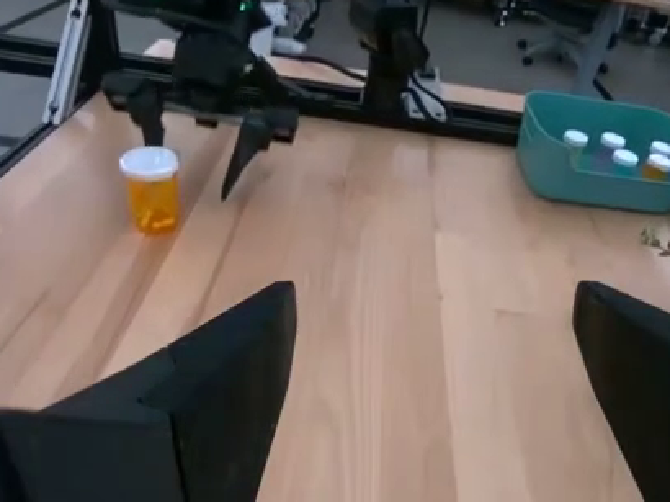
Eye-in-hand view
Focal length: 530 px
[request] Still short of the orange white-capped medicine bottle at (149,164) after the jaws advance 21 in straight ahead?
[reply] no
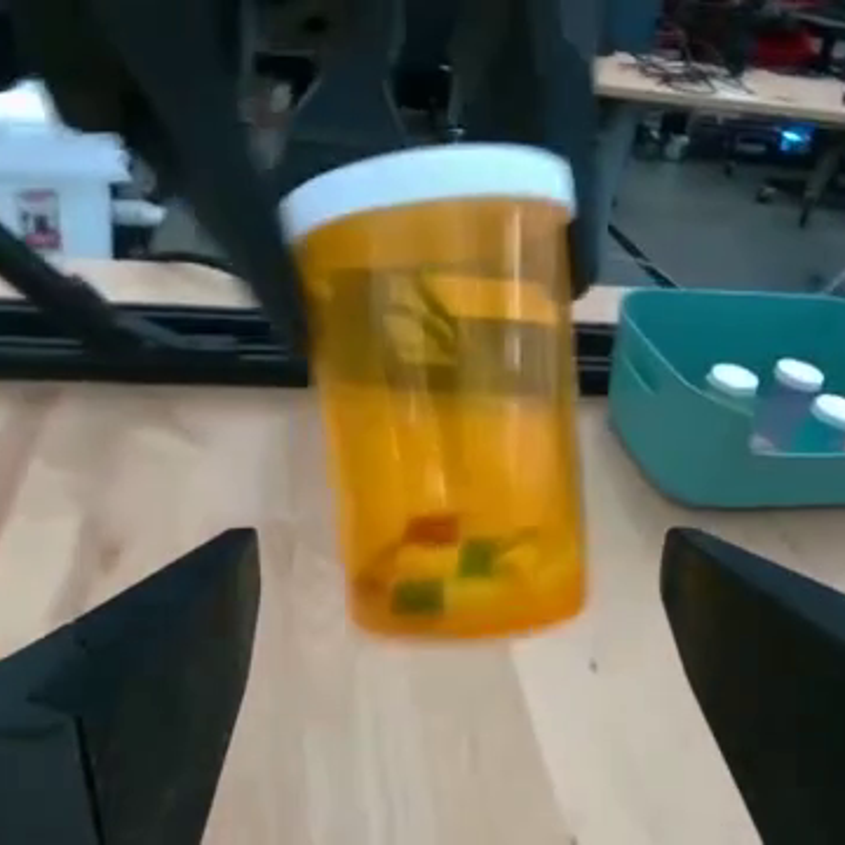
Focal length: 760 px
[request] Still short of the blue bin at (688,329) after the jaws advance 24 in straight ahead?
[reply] no
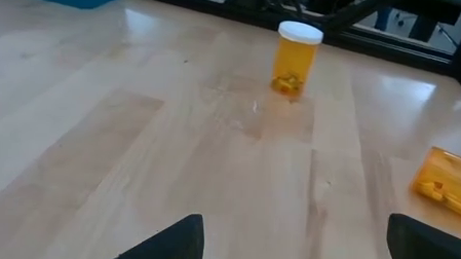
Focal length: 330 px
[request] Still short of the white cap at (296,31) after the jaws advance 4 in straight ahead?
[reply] yes
